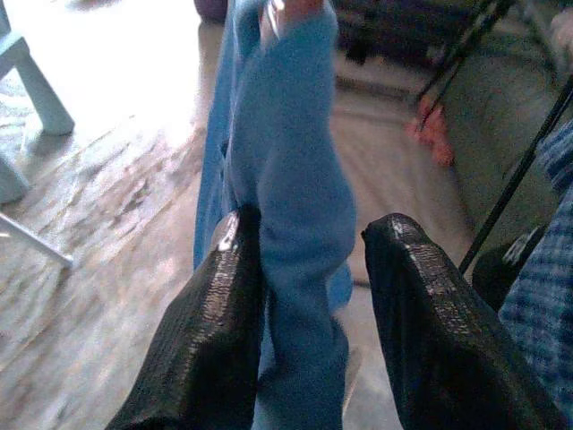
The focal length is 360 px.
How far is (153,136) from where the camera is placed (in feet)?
3.479

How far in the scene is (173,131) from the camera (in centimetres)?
108.3

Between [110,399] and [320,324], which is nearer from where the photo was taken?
[320,324]

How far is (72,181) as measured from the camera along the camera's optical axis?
3.049 feet

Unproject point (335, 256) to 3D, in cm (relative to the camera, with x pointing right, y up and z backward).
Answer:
(1.0, -1.0, -7.5)

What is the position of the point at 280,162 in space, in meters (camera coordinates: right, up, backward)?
(-0.001, 0.009, -0.070)

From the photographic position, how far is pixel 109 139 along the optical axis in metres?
1.029

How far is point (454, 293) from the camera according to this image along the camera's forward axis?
6.3cm

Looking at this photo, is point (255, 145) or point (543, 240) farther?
point (543, 240)

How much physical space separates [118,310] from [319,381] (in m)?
0.800

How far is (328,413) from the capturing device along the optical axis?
79 millimetres

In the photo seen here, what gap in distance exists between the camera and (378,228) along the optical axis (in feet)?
0.270

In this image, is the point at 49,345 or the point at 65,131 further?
the point at 65,131

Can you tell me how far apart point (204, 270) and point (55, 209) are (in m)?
0.979

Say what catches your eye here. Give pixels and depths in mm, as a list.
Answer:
- blue cloth (295,178): 70 mm

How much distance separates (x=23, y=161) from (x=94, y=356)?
56.5 centimetres

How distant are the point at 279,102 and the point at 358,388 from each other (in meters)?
0.797

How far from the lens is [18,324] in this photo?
2.368 feet
